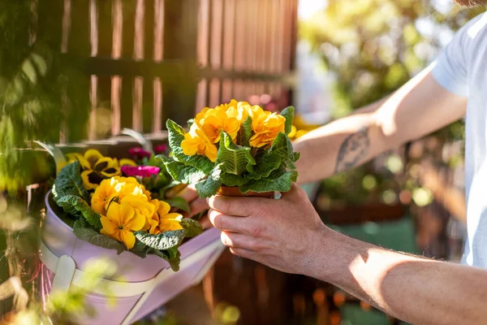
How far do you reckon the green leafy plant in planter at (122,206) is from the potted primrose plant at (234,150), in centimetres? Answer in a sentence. Measured in 3D, the distance from the green leafy plant in planter at (122,206) to the potted primrose plant at (234,150) is 17.9 cm.
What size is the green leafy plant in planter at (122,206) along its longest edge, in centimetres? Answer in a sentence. Based on the photo, the length of the green leafy plant in planter at (122,206) is estimated at 21.1 cm.
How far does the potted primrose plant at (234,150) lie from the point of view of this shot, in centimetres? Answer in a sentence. The camera sees the potted primrose plant at (234,150) at a depth of 103.1 cm.
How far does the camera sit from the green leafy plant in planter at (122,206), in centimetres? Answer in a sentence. In this image, the depth of the green leafy plant in planter at (122,206) is roughly 106.9 cm.
